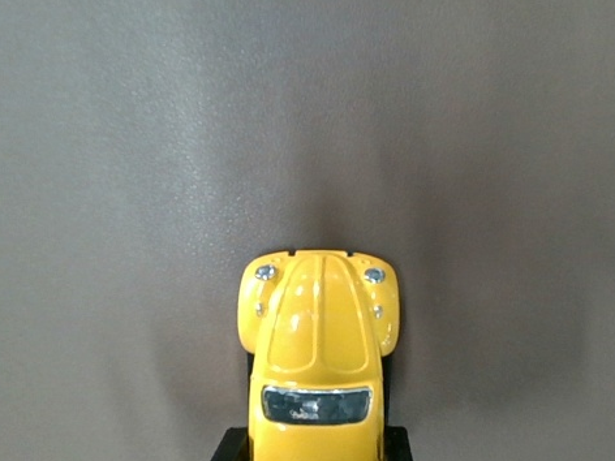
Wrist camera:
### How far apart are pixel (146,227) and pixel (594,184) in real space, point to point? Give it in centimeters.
Roughly 13.3 cm.

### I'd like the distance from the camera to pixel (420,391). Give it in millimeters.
Approximately 157 mm.

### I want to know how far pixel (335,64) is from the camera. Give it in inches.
I'd estimate 5.6 in.

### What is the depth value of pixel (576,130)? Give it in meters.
0.143 m, roughly.

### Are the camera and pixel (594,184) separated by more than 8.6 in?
no

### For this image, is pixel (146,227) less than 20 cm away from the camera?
yes

